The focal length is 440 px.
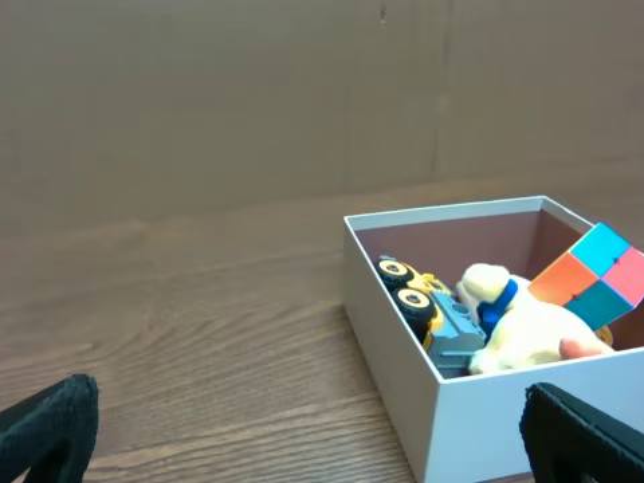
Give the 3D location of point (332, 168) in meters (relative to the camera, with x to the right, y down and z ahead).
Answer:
(0.014, -0.105, 0.629)

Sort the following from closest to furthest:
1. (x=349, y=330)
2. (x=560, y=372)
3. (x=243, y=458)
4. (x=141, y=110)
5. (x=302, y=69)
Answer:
(x=560, y=372)
(x=243, y=458)
(x=349, y=330)
(x=141, y=110)
(x=302, y=69)

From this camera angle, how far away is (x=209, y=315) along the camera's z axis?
1.291 ft

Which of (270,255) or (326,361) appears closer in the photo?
(326,361)

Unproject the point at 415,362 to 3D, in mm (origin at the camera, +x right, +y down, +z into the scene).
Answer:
(49, 64, 232)

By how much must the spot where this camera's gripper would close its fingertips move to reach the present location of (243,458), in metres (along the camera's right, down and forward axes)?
(-0.046, 0.101, 0.174)

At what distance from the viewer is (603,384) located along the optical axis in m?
0.23

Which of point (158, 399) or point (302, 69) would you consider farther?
point (302, 69)

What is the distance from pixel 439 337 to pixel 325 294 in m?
0.15

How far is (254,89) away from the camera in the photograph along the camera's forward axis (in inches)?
21.56

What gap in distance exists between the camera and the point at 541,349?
0.880 ft

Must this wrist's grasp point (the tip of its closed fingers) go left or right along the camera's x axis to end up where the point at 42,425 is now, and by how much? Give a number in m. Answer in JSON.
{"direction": "left", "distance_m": 0.046}

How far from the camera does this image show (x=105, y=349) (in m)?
0.35

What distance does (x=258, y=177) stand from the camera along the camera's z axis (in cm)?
60.2

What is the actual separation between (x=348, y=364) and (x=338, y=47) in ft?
1.33

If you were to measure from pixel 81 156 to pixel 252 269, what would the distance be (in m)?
0.26

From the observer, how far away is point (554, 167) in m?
0.73

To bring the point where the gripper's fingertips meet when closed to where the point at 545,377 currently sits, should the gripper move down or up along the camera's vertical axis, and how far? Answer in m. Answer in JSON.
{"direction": "down", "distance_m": 0.033}

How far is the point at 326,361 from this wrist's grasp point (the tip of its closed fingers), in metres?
0.26

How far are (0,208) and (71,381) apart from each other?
0.56 m

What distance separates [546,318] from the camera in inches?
11.10

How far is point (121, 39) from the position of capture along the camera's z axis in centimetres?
48.0

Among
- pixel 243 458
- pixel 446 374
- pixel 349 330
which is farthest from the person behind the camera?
pixel 349 330

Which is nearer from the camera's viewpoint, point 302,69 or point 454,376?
point 454,376

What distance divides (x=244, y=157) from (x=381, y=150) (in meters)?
0.20

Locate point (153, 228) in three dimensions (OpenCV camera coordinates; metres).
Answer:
(-0.214, -0.016, 0.548)

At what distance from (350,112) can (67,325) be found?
0.43m
